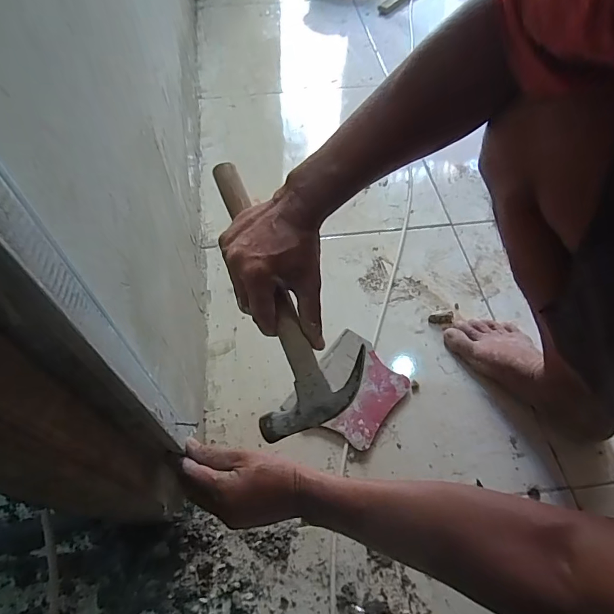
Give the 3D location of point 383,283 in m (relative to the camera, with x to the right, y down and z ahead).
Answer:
(0.135, -0.041, 0.754)

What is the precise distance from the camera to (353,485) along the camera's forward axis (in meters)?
0.401

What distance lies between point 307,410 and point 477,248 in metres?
0.561

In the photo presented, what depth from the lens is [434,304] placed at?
2.406 feet

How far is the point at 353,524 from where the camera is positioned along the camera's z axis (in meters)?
0.389

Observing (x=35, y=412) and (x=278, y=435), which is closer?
(x=35, y=412)

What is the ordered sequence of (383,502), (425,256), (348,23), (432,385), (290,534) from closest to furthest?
1. (383,502)
2. (290,534)
3. (432,385)
4. (425,256)
5. (348,23)

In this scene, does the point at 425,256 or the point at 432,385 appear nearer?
the point at 432,385

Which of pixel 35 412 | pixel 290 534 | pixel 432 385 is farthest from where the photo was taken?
pixel 432 385

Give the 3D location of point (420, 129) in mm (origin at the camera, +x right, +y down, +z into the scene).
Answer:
(104, -163, 397)

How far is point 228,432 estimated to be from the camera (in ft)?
1.955

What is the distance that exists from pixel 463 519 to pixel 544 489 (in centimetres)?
31.9

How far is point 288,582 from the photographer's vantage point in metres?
0.497

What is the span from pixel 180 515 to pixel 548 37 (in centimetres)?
60.5

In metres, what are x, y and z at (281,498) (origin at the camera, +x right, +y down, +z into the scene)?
(-0.026, 0.195, 0.411)

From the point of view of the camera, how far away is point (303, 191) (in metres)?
0.398

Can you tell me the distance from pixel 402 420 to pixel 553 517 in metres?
0.316

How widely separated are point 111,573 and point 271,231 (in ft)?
1.502

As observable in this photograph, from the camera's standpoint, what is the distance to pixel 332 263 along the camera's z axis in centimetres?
77.0

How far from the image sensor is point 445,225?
0.834m

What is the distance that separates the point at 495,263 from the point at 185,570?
0.706 meters

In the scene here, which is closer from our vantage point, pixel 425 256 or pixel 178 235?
pixel 178 235

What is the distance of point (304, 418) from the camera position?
39.1 centimetres
